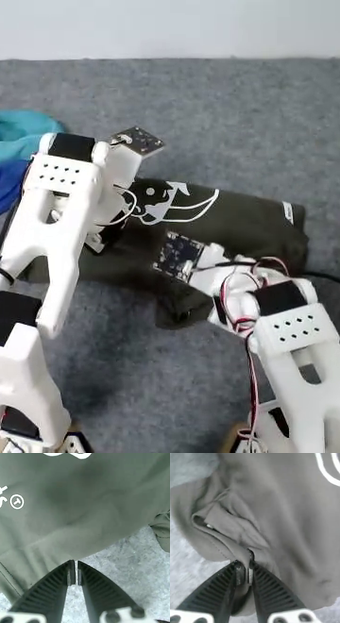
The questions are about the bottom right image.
### Can you tell how far the green shirt at x=289, y=524 is from the camera?
0.151 m

### Can you tell how far the spot at pixel x=215, y=481 is from the camera?
0.133 m

### Can you tell how far the spot at pixel x=201, y=534 is from the camera?
0.136 m

### Can you tell how far the spot at pixel x=269, y=473 is from the camera?
0.138 m

### Can you tell how far the spot at pixel x=311, y=527 is from the camera?
0.155 m

### Can you tell how far the spot at pixel x=325, y=537 is from the camera?
0.159 m

### How far is the spot at pixel x=199, y=582 from where the picture was taken?
0.156 m

